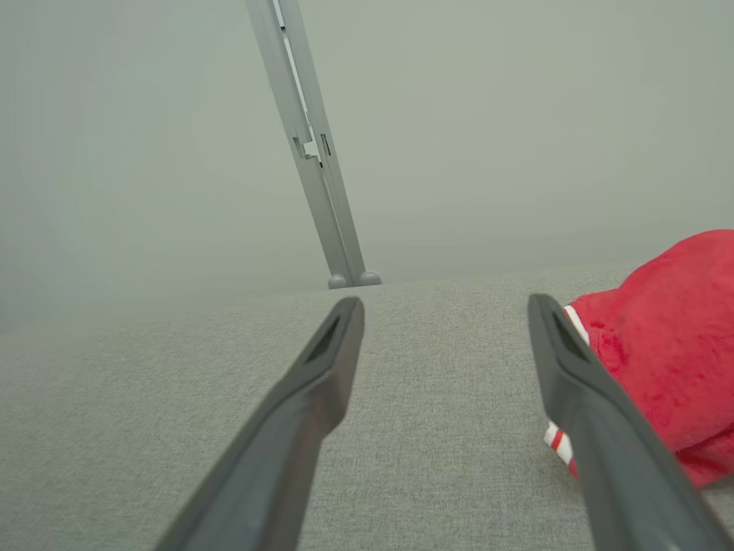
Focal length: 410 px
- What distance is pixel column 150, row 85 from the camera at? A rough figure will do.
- 753 mm
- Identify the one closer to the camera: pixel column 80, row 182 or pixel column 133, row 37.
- pixel column 133, row 37
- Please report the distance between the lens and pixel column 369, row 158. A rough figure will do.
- 711 mm
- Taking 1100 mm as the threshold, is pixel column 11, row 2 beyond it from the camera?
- no
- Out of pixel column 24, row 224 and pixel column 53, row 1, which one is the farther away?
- pixel column 24, row 224
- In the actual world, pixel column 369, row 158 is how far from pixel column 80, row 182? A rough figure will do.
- 591 mm
